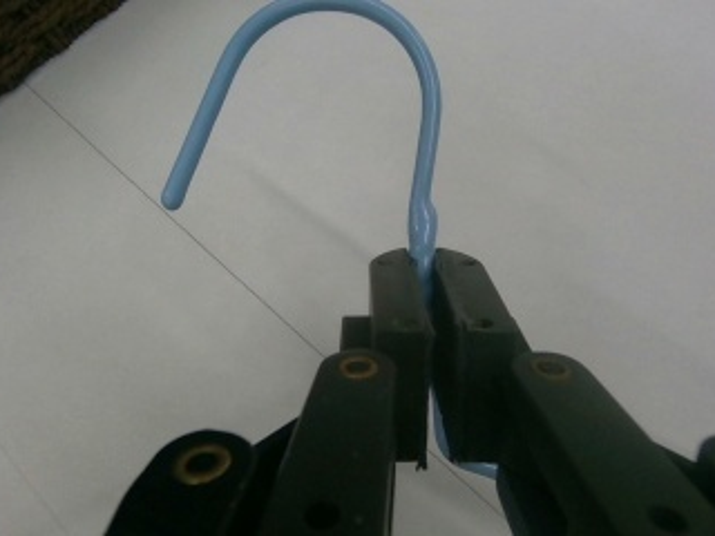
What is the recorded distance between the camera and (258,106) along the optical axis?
0.20 m

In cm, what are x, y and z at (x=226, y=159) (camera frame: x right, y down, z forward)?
(-5.2, -4.3, 19.6)

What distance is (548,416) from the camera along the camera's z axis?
0.197 feet

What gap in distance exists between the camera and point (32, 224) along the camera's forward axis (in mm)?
193

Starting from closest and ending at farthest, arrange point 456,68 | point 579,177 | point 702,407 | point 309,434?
point 309,434 → point 702,407 → point 579,177 → point 456,68

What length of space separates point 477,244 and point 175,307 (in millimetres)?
111

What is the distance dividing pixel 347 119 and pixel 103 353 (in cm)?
12.6

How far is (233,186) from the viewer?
19.1 cm

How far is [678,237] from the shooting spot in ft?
0.55

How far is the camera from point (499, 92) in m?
0.20

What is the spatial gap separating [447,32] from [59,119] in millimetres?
171

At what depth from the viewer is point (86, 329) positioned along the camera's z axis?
6.93 inches

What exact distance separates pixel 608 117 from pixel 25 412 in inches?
9.40

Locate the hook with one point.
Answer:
(430, 112)

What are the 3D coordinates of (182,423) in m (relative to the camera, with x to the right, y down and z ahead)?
(-0.057, 0.051, 0.162)

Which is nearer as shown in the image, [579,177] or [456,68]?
[579,177]

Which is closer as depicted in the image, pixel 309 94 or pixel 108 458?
pixel 108 458

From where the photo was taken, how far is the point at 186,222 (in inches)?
7.39
